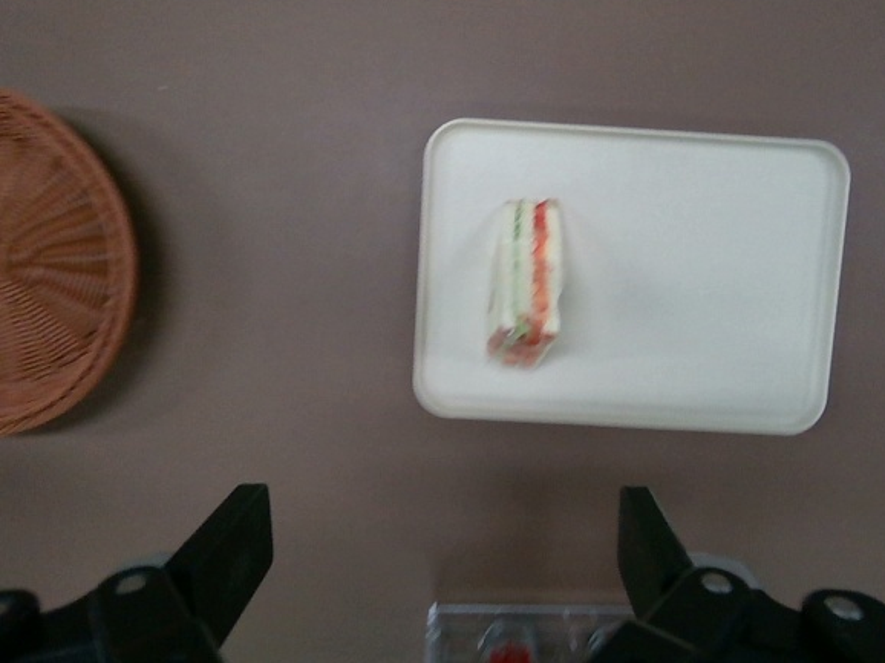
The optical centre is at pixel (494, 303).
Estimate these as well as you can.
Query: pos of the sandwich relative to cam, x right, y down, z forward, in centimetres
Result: [2.5, -1.6, 46.0]
